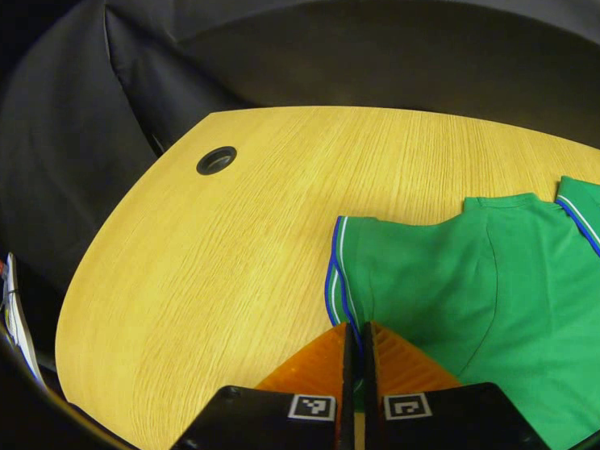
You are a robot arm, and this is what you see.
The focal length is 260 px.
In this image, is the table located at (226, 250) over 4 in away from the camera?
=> Yes
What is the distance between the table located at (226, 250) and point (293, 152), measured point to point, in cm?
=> Just about 12.9 cm.
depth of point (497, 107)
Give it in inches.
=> Somewhere near 7.8 in.
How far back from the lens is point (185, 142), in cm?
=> It's 34.9 cm away.
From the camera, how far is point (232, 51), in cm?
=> 27.2 cm.
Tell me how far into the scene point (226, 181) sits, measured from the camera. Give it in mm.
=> The depth is 247 mm.
